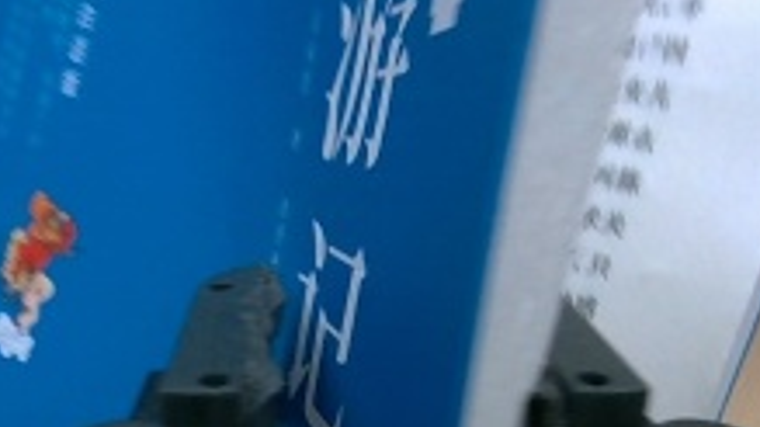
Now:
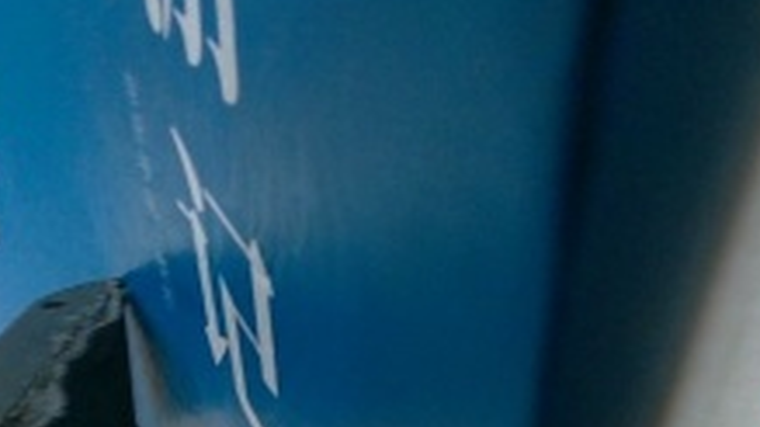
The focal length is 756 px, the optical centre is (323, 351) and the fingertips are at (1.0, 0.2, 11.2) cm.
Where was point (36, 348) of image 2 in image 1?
[232, 326]
